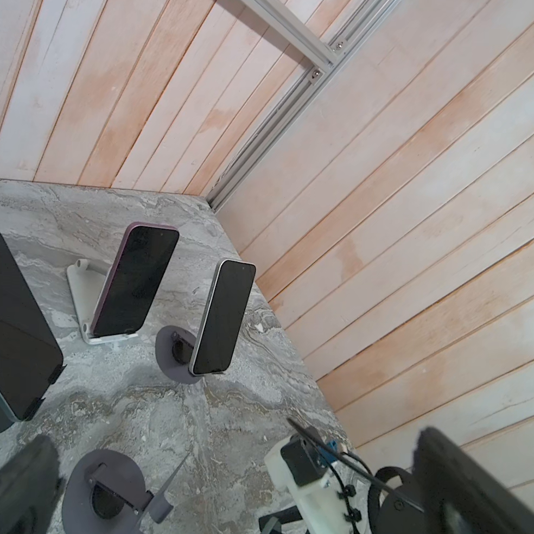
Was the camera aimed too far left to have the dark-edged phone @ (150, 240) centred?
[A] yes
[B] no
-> [B] no
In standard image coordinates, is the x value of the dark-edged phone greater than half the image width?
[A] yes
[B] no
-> [B] no
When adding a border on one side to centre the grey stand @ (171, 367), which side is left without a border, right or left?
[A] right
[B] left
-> [A] right
